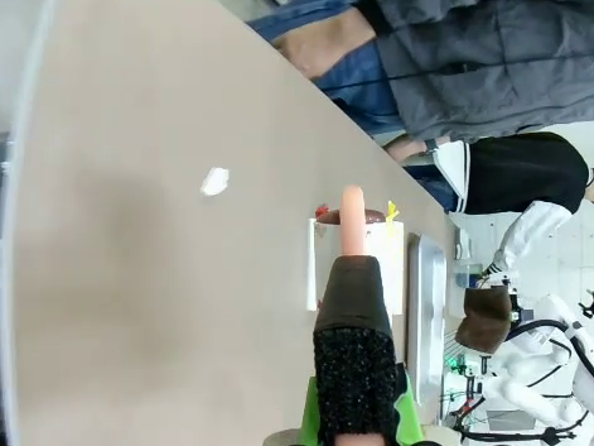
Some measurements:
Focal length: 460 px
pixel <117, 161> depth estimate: 0.279 metres
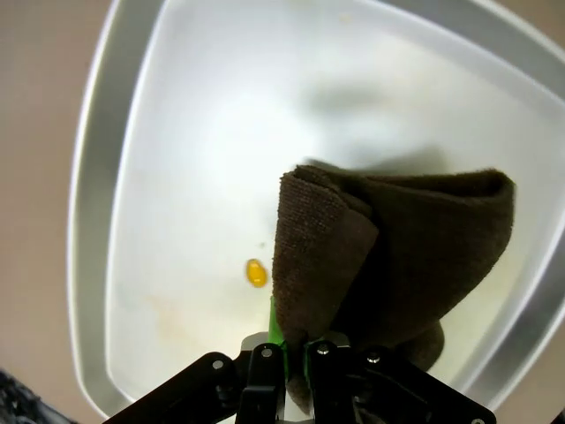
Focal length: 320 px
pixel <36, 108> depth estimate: 0.172 metres
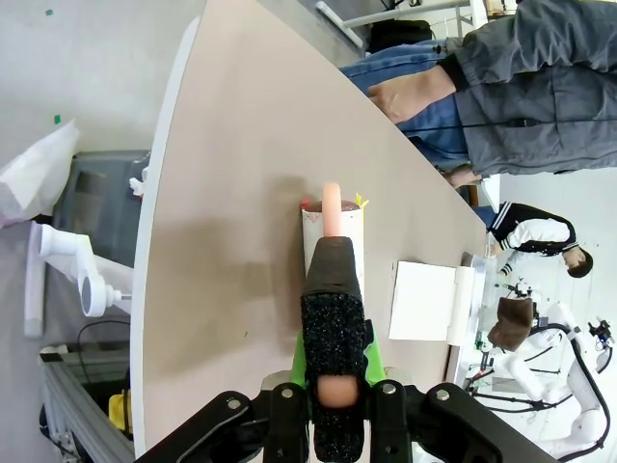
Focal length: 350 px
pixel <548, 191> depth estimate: 2.946 metres
